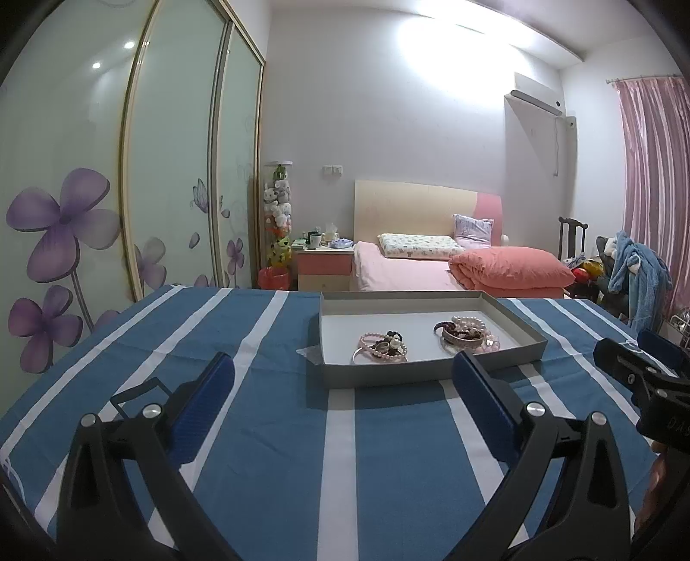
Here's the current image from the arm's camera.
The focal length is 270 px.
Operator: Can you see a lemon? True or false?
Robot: False
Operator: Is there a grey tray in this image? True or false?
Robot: True
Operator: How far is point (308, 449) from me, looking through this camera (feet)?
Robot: 0.7
